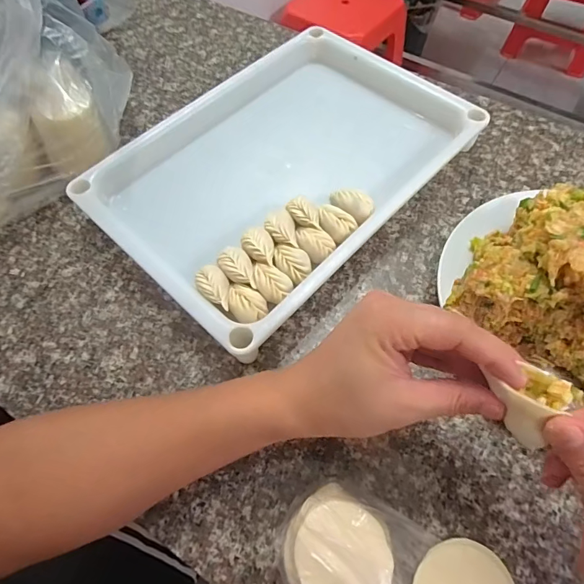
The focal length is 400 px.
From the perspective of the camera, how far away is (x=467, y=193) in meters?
0.444

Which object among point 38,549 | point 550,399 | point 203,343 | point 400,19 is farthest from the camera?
point 400,19

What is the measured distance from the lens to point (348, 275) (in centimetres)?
40.0

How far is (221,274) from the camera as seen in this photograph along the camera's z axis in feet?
1.147

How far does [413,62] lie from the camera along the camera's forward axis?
4.730ft

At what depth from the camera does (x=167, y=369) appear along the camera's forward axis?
1.175 feet

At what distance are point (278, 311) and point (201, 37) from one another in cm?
48.1

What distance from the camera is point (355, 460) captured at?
31.9 centimetres

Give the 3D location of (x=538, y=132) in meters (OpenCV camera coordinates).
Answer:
(0.297, -0.192, 0.483)

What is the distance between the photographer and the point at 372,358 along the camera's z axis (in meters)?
0.235

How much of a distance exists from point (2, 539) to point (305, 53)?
0.548m

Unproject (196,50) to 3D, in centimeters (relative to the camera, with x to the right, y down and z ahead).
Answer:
(-13.7, -34.5, 57.4)

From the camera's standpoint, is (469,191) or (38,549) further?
(469,191)

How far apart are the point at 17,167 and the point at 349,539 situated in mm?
445

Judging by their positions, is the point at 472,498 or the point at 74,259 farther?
the point at 74,259

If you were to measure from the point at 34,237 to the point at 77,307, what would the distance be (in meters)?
0.105

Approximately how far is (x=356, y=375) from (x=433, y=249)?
0.224 meters

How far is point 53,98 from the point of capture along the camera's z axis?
407mm

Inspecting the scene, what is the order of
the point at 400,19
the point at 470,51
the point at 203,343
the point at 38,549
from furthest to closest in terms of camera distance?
the point at 470,51, the point at 400,19, the point at 203,343, the point at 38,549

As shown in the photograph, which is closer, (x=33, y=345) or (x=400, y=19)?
(x=33, y=345)

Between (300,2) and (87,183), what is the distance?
1060 millimetres

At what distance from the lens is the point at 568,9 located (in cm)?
171.1

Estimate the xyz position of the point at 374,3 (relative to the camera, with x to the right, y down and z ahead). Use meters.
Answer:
(0.231, -0.813, 1.130)
